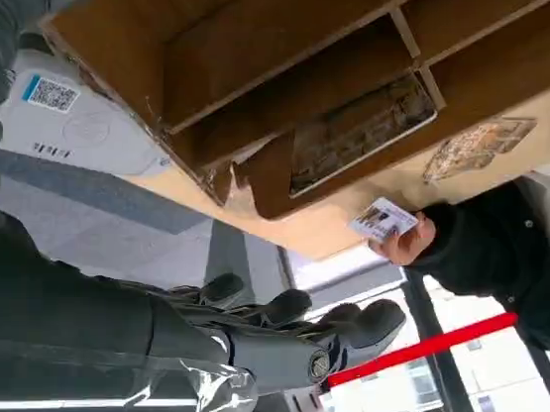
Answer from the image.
Q: Along the viewing direction, how far away is the spot at pixel (x=490, y=387) (meters)?
A: 3.06 m
Q: Find the distance between the spot at pixel (x=112, y=184) and the spot at pixel (x=224, y=171). I need it in meters.
A: 1.59 m
Q: Length of the straight line joining the spot at pixel (x=453, y=392) and the spot at pixel (x=351, y=202) (meters)?
A: 3.14 m
Q: What distance separates the spot at pixel (x=112, y=184) from the camera (meters)?
A: 1.68 m
Q: From this vantage point, how far off is the spot at pixel (x=493, y=158) (meters)?
A: 0.52 m
Q: depth from camera for the spot at pixel (x=143, y=266)
I need it in meters.
A: 2.44 m
